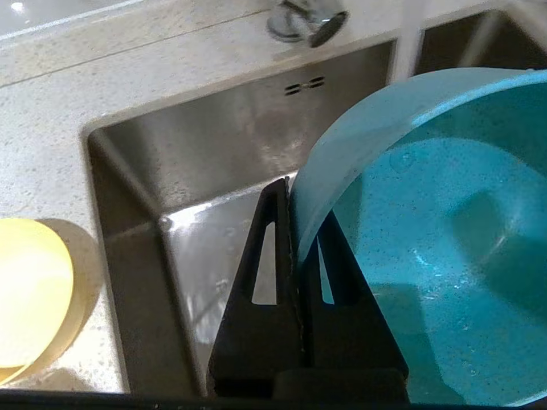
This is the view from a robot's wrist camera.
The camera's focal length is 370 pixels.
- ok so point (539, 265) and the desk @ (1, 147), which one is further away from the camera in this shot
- The desk @ (1, 147)
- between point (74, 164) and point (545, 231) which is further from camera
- Point (74, 164)
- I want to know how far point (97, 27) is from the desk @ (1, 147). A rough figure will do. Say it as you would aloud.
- Seventeen centimetres
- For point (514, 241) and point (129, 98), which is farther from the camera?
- Point (129, 98)
